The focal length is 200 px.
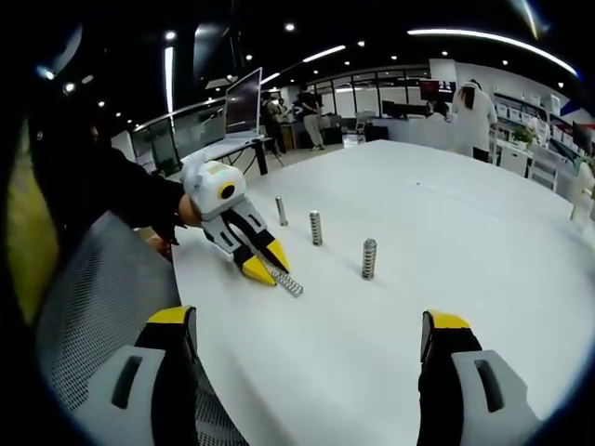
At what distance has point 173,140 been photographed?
407.3cm

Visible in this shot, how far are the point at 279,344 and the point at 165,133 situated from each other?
6.03 meters

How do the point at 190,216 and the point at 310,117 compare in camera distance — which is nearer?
the point at 190,216

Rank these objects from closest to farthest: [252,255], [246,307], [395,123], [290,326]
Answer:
[290,326]
[246,307]
[252,255]
[395,123]

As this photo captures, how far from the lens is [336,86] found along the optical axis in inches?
189.50

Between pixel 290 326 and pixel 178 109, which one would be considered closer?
pixel 290 326

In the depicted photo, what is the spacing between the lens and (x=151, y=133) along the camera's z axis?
3.73 metres

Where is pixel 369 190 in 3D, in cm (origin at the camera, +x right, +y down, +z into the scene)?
(16.1, -9.3, 47.2)

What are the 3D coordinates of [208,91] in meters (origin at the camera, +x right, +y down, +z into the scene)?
(-2.641, -3.701, 3.963)

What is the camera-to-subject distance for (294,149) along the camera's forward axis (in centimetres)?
466.4

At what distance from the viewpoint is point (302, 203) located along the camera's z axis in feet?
1.50

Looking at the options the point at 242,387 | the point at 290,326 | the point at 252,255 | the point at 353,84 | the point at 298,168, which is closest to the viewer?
the point at 242,387

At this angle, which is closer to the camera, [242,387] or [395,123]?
[242,387]

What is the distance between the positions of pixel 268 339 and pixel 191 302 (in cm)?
13.8

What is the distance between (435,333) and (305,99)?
4765 mm

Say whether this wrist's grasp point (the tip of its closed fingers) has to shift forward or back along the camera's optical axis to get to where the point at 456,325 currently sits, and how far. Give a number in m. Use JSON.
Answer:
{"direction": "back", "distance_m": 0.060}

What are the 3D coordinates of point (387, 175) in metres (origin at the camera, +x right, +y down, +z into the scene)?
(0.249, -0.157, 0.549)

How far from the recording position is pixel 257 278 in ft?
0.82

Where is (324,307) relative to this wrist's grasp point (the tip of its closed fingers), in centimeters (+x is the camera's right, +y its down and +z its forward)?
(1.9, 3.2, 9.1)

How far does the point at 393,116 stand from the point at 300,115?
7.676 feet

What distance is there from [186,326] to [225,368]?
136mm

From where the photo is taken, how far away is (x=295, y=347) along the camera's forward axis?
0.18m

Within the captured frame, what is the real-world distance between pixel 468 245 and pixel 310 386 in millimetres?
312

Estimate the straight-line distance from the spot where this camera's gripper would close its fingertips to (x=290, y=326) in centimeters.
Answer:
9.2

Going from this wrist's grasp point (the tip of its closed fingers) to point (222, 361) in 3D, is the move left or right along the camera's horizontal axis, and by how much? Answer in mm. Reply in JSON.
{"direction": "left", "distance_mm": 94}

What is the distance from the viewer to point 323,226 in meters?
0.36

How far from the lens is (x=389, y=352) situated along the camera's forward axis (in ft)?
0.50
